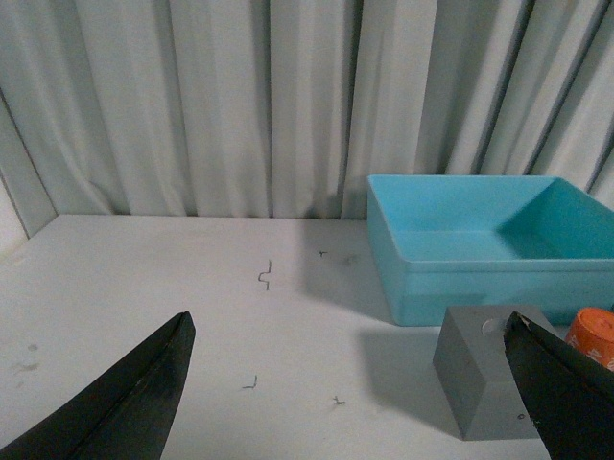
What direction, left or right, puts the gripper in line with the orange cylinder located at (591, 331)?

right

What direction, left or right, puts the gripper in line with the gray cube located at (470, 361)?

right

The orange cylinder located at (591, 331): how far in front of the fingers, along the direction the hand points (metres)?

0.177

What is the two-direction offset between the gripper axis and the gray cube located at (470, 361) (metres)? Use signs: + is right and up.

(0.129, -0.183)

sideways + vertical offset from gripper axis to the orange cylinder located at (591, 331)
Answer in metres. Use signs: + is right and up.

(0.250, -0.178)

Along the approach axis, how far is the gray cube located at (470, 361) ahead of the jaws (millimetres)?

147

